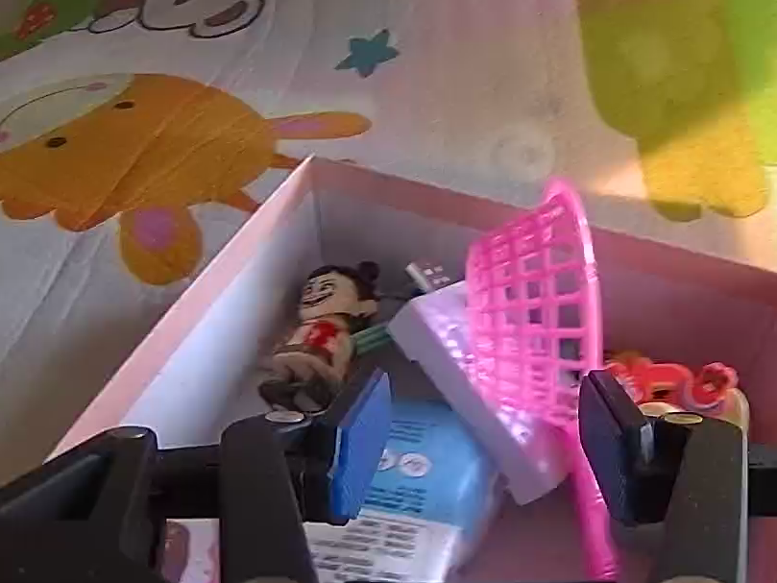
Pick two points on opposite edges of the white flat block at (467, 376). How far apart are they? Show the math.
True span ≈ 7.6 cm
Opposite edges: (420, 298), (540, 498)
Span in the image = √((540 − 420)² + (498 − 298)²) = 233 px
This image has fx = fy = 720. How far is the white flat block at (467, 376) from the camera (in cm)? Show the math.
Depth = focal length × true span ÷ span in the image = 720 × 7.6 ÷ 233 = 23.5 cm
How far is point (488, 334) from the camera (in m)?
0.218
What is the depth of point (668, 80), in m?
0.408
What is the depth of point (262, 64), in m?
0.517
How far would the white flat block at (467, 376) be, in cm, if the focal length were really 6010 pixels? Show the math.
Depth = focal length × true span ÷ span in the image = 6010 × 7.6 ÷ 233 = 196.0 cm
